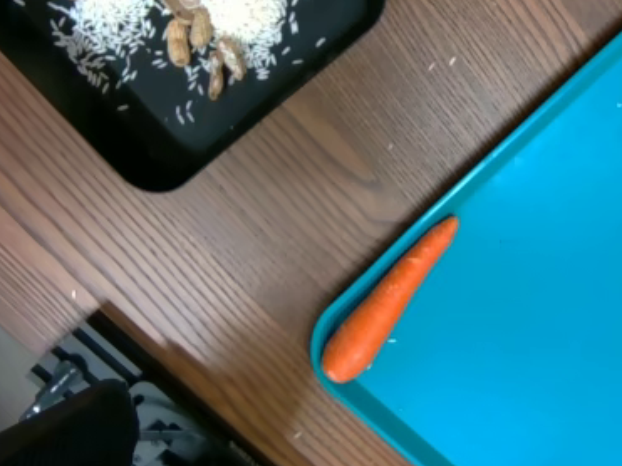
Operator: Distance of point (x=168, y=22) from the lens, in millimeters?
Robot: 332mm
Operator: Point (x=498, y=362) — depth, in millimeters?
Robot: 384mm
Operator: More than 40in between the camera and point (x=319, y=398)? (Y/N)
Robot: N
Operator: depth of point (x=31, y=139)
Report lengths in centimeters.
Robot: 36.6cm
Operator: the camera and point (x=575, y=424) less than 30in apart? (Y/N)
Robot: Y
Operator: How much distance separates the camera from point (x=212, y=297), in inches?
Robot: 15.3in
